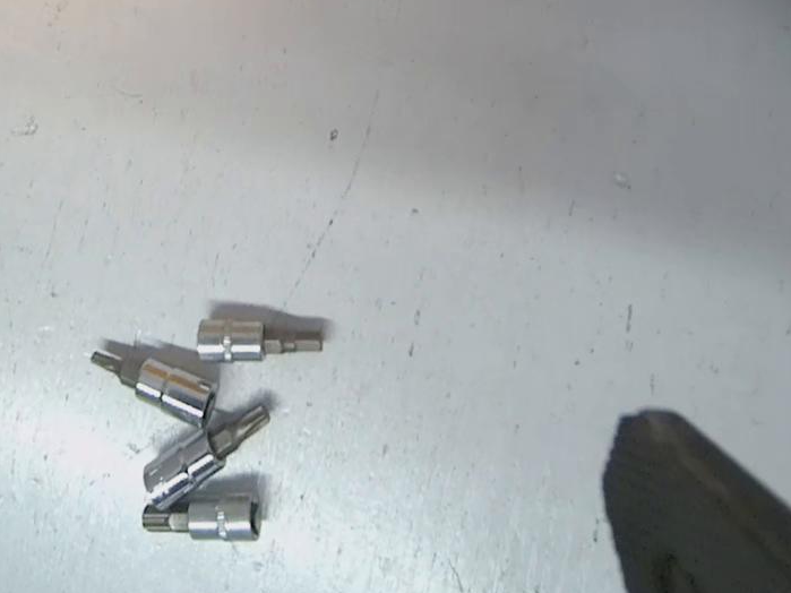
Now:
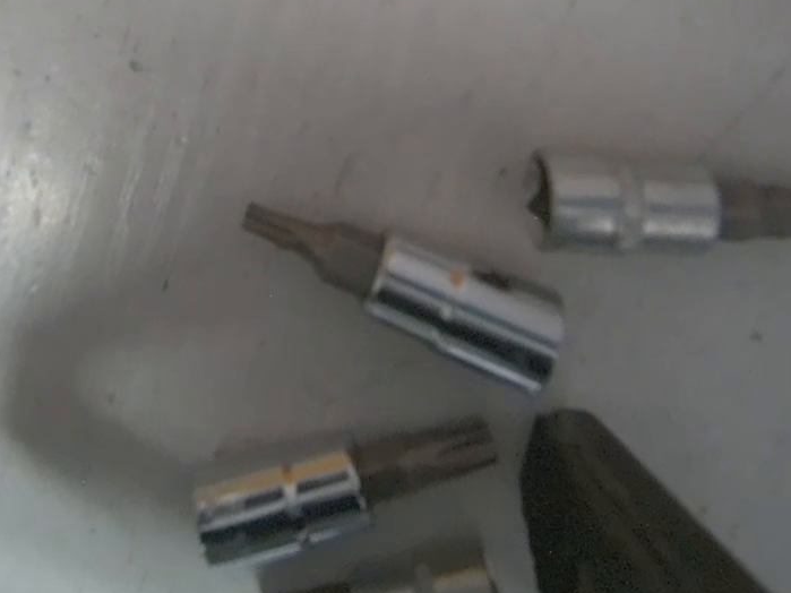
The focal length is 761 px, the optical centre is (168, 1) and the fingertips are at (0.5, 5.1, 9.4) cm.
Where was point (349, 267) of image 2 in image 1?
[128, 379]
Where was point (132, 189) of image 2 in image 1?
[52, 350]
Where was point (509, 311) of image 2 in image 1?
[187, 391]
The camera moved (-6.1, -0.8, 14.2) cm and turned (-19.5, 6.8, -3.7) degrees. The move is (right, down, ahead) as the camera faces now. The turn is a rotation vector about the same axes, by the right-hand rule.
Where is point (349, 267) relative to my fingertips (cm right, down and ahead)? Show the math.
Same point in image 1: (128, 379)
Lens distortion: small
Corrected for the turn = (128, 379) rotated by (19.5, -6.8, 3.7) degrees = (30, 90)
Shift in x = 30 − 349 = -319 px
Pixels from centre = 30 − 168 = -138 px
Depth = (focal length × move right − pixels from centre × move ahead) / shift = (761 × (-6.1) − (-138) × 14.2) / (-319) = (-4642.1 − (-1959.6)) / (-319) = -2682.5 / (-319) = 8.4 cm
Right of the camera ≈ 2.0 cm
Down from the camera ≈ 2.7 cm
From the fingertips = (right, down, depth) − fingertips = (2.0, 2.7, 8.4) − (0.5, 5.1, 9.4) = (1.5, -2.4, -1.0) cm
Would closing now pinch that exact spot? no
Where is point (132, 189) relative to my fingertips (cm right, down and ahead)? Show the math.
Same point in image 1: (52, 350)
Lens distortion: small
Corrected for the turn = (52, 350) rotated by (19.5, -6.8, 3.7) degrees = (-42, 64)
Shift in x = -42 − 132 = -174 px
Pixels from centre = -42 − 168 = -210 px
Depth = (focal length × move right − pixels from centre × move ahead) / shift = (761 × (-6.1) − (-210) × 14.2) / (-174) = (-4642.1 − (-2982)) / (-174) = -1660.1 / (-174) = 9.5 cm
Right of the camera ≈ -0.4 cm
Down from the camera ≈ 2.2 cm
From the fingertips = (right, down, depth) − fingertips = (-0.4, 2.2, 9.5) − (0.5, 5.1, 9.4) = (-0.9, -2.9, 0.1) cm
Would closing now pinch that exact spot? no
